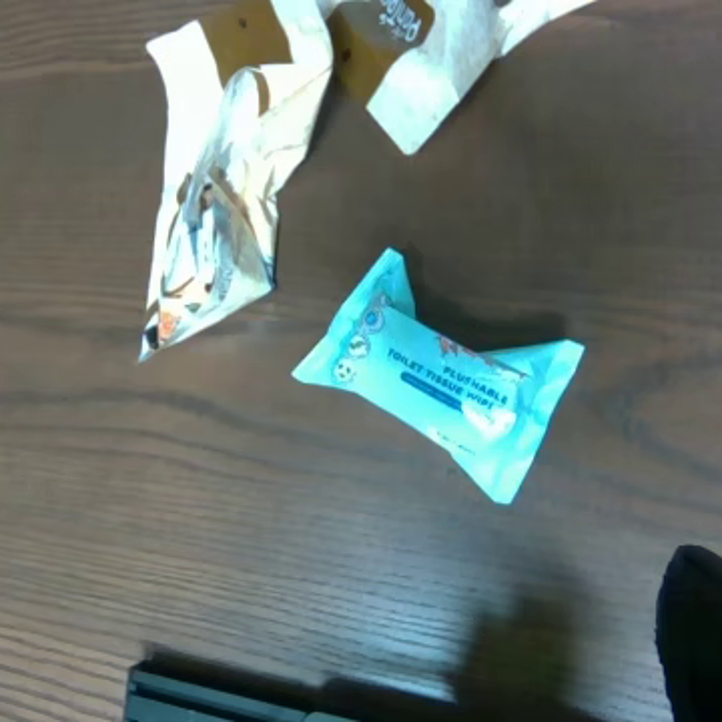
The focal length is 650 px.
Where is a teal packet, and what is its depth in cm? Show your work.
Position in the image: (474, 398)
Edges: (342, 302), (546, 428)
Apparent span = √((546 − 342)² + (428 − 302)²) = 240 px
Real span ≈ 11.8 cm
Distance = focal length × real span ÷ apparent span = 650 × 11.8 ÷ 240 = 32.0 cm
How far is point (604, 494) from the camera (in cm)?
32.1
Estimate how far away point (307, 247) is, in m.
0.40
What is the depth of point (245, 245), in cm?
37.6
